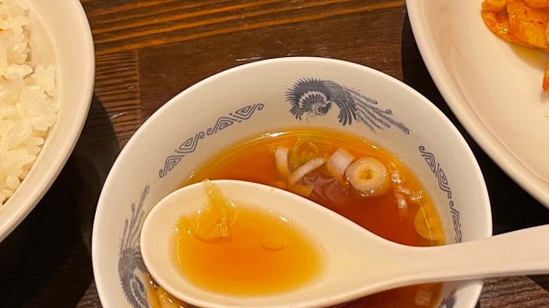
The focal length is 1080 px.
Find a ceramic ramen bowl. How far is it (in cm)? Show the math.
Location: (248, 119)
Endpoints: (98, 286), (460, 134)
Span in the image = sqrt((460 - 98)^2 + (286 - 134)^2) = 393 px
Actual span: about 11.7 cm
Depth = focal length * actual span / span in the image = 1080 * 11.7 / 393 = 32.2 cm
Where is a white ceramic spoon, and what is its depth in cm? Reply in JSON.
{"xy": [476, 259], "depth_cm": 29.7}
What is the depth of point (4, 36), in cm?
35.2
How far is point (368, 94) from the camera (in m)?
0.336
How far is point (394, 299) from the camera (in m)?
0.317
